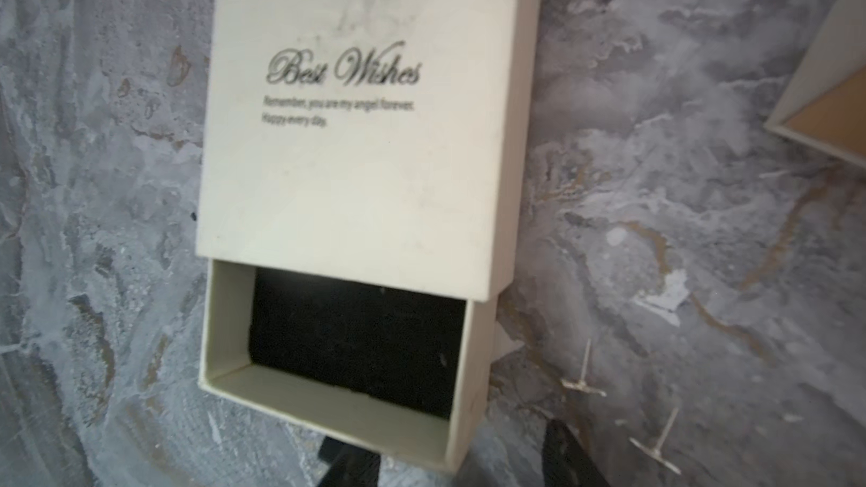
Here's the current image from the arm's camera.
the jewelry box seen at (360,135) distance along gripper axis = 27 mm
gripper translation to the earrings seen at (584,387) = 32 mm to the right; 10 mm up; 9 mm forward
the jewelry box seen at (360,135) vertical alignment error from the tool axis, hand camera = 70 mm up
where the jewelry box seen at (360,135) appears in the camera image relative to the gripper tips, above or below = above
